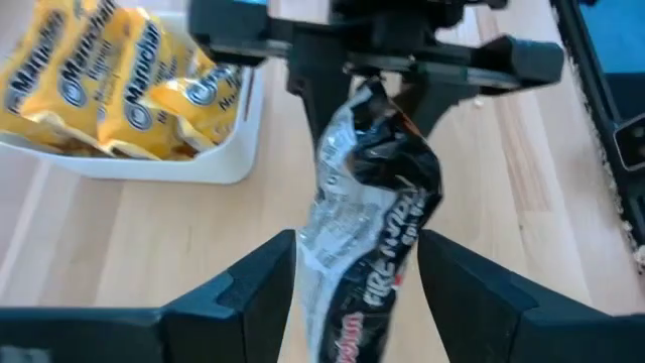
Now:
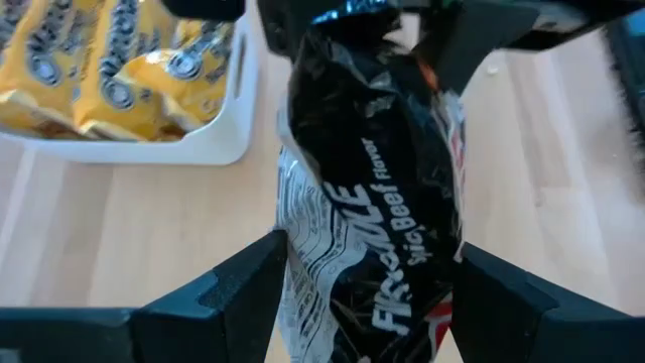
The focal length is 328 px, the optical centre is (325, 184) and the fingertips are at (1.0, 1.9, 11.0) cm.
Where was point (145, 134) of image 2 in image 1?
[158, 153]
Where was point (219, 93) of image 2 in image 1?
[230, 118]
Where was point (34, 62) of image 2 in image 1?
[65, 86]
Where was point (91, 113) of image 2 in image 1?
[113, 133]
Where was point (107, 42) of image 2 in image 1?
[132, 70]
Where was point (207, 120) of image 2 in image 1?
[218, 142]
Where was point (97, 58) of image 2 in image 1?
[122, 84]
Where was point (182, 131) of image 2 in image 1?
[193, 151]
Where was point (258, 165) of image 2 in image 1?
[261, 185]
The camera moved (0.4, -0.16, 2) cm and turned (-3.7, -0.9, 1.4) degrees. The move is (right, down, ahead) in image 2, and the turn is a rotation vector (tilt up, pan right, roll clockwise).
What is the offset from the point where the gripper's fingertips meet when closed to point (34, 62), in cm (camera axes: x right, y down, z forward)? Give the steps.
Match in image 1: (65, 86)
Lens distortion: small
Without the rotation = (65, 86) rotated by (3.7, 0.9, -1.4) degrees = (65, 70)
Disparity in x = 65 - 34 = 31 px
Pixels from centre = 65 - 325 = -260 px
Depth = (focal length · move right - pixels from centre · move ahead) / disparity = (328 · 0.4 - (-260) · 2) / 31 = (131.2 - (-520)) / 31 = 651.2 / 31 = 21.0 cm
Right of the camera ≈ -18.9 cm
Down from the camera ≈ -8.0 cm
From the fingertips = (right, down, depth) - fingertips = (-18.9, -8.0, 21.0) - (1.0, 1.9, 11.0) = (-19.9, -9.9, 10.0) cm
If I closed now, would that point be between the fingertips? no
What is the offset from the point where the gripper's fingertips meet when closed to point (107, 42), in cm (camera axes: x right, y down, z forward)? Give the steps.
Match in image 1: (132, 70)
Lens distortion: small
Without the rotation = (132, 70) rotated by (3.7, 0.9, -1.4) degrees = (131, 52)
Disparity in x = 131 - 107 = 24 px
Pixels from centre = 131 - 325 = -194 px
Depth = (focal length · move right - pixels from centre · move ahead) / disparity = (328 · 0.4 - (-194) · 2) / 24 = (131.2 - (-388)) / 24 = 519.2 / 24 = 21.6 cm
Right of the camera ≈ -14.6 cm
Down from the camera ≈ -9.5 cm
From the fingertips = (right, down, depth) - fingertips = (-14.6, -9.5, 21.6) - (1.0, 1.9, 11.0) = (-15.6, -11.4, 10.6) cm
If I closed now, would that point be between the fingertips? no
